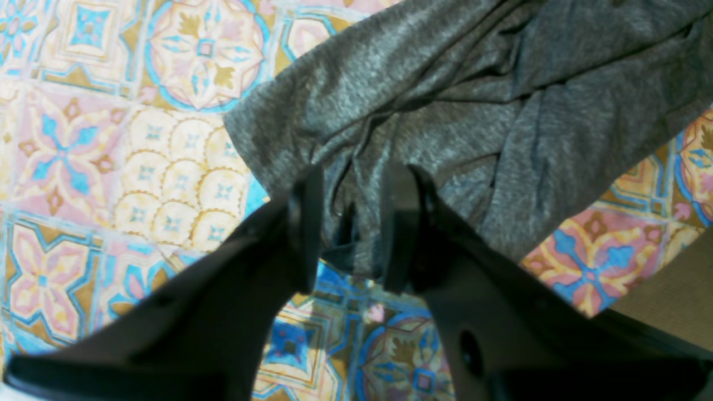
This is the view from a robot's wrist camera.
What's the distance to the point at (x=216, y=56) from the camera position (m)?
0.202 metres

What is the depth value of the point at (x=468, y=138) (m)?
0.188 metres

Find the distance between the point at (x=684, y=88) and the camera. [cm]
17.4 centimetres

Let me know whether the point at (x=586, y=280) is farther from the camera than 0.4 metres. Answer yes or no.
no

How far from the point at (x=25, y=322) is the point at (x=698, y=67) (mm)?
465 millimetres

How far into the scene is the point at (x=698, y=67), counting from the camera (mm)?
175 millimetres

